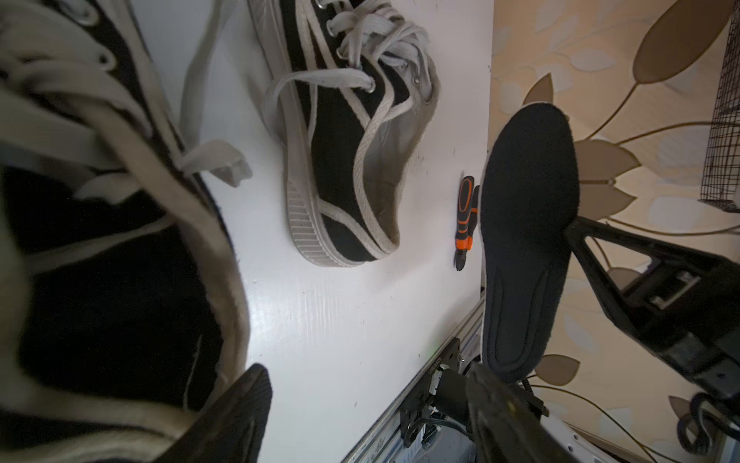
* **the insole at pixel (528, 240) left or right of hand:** Right.
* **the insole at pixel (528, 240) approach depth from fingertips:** 0.13 metres.
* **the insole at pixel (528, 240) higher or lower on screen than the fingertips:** Higher.
